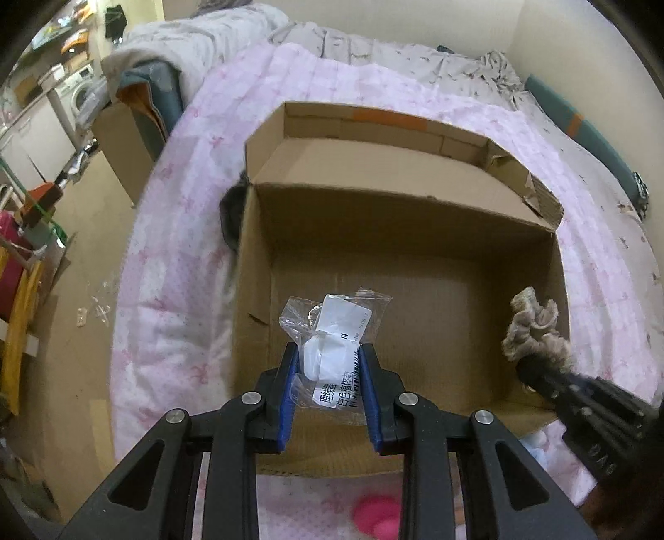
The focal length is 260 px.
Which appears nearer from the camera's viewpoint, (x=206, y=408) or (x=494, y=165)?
(x=206, y=408)

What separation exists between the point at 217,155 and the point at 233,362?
32.0cm

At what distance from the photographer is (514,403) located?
8.11 inches

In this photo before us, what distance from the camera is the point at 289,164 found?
186mm

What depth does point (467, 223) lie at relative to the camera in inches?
7.34

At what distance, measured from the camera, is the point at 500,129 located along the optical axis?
49.9 centimetres

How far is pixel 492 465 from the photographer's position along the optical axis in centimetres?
4.1

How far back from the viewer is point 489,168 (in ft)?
0.923

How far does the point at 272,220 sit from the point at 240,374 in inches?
4.68

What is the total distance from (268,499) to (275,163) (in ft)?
0.959

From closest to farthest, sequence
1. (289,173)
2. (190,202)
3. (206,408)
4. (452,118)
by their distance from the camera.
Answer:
(289,173), (206,408), (190,202), (452,118)

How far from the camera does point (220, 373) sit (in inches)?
8.53

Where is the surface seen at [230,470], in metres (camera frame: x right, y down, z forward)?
(-0.023, 0.044, 0.045)

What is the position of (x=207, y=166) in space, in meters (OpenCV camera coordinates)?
(-0.172, -0.164, 0.306)

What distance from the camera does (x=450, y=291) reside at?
25.6cm

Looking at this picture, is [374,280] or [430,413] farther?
[374,280]

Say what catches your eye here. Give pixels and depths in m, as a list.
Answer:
- dark cloth [230, 216]: 0.255 m
- open cardboard box [415, 216]: 0.184 m

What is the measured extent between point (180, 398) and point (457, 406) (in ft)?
0.904
